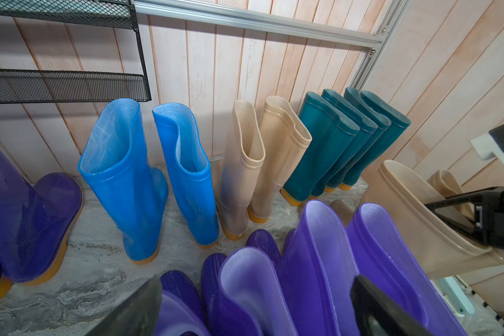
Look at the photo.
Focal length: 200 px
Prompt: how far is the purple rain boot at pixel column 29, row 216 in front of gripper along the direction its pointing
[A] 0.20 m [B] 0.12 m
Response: A

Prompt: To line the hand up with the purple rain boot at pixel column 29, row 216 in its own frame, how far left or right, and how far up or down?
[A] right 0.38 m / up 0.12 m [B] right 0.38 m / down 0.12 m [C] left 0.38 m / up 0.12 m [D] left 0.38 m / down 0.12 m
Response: D

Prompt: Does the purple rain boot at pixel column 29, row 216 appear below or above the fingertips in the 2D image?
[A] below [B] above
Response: B

